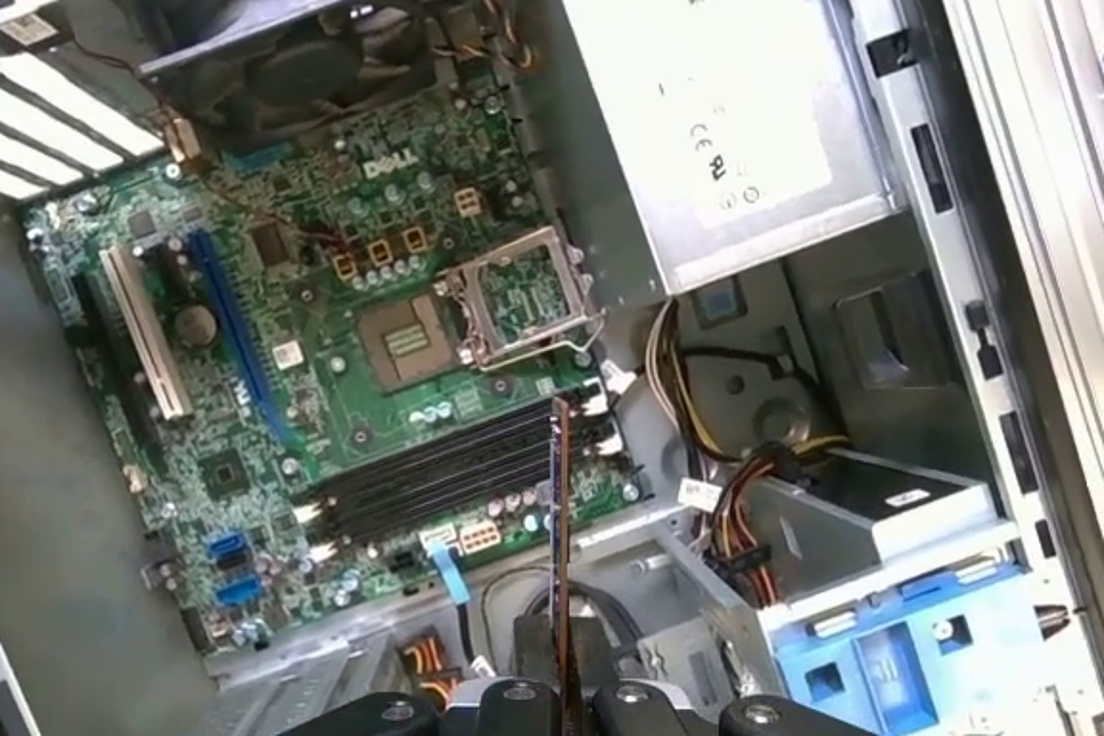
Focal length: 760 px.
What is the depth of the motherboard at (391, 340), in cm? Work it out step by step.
Actual size ≈ 24.7 cm
Opposite edges: (111, 437), (582, 274)
Apparent size = √((582 - 111)² + (437 - 274)²) = 498 px
Distance = focal length × actual size / apparent size = 760 × 24.7 / 498 = 37.7 cm
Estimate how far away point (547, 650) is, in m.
0.152
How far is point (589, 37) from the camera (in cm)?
23.0
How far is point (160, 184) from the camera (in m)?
0.369
